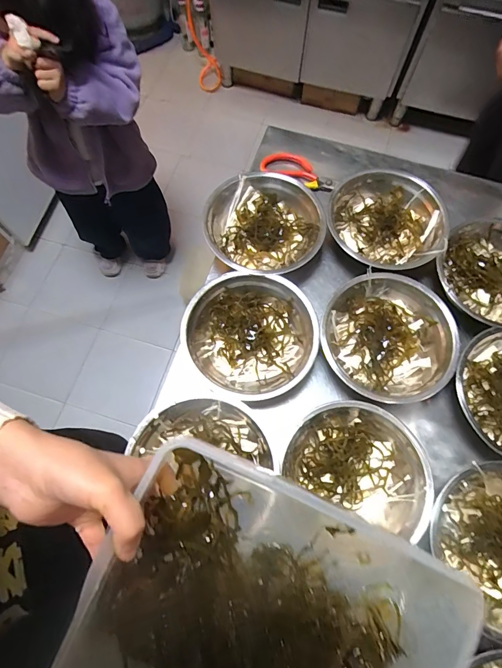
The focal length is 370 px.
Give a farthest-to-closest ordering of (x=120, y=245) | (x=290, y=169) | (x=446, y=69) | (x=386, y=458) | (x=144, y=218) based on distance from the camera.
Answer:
1. (x=446, y=69)
2. (x=120, y=245)
3. (x=144, y=218)
4. (x=290, y=169)
5. (x=386, y=458)

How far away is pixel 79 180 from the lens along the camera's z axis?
0.98 meters

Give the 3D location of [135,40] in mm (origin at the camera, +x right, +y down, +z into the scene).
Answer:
(-645, -1642, 2079)

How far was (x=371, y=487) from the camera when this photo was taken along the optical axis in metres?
0.49

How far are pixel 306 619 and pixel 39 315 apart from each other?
4.865ft

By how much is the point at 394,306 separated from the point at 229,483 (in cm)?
37.8

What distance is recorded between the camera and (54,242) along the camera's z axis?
145.5 centimetres

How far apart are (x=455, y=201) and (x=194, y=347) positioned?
1.899 feet

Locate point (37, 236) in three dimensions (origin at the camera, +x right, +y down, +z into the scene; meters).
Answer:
(-0.813, -0.372, 1.418)

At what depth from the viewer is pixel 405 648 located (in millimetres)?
323

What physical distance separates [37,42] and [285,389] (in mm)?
689

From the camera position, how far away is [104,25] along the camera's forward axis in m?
0.74

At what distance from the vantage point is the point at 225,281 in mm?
568

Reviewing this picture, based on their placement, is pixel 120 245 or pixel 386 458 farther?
pixel 120 245

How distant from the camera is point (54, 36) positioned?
619 millimetres

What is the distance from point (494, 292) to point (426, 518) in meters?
0.36

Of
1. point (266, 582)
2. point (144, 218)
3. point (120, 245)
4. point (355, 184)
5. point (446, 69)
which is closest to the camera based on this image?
point (266, 582)

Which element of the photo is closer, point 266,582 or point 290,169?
point 266,582

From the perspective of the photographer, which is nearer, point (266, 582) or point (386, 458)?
point (266, 582)

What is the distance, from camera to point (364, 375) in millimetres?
559

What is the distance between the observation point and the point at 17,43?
1.990 feet

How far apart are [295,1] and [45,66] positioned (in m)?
1.57

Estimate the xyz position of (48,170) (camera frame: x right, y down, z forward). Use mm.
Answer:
(-510, -411, 938)
